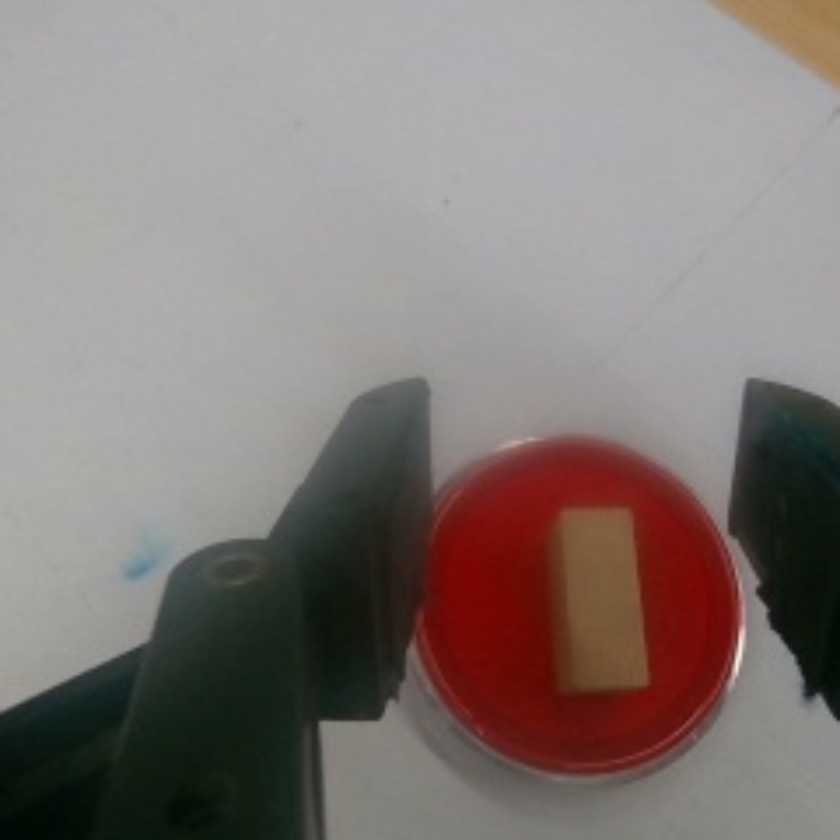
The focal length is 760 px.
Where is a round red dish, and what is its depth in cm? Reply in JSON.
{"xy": [565, 733], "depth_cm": 15.9}
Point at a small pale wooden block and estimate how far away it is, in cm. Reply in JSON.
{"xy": [593, 554], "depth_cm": 15.2}
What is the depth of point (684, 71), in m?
0.27
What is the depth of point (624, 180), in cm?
24.4
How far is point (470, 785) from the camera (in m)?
0.17
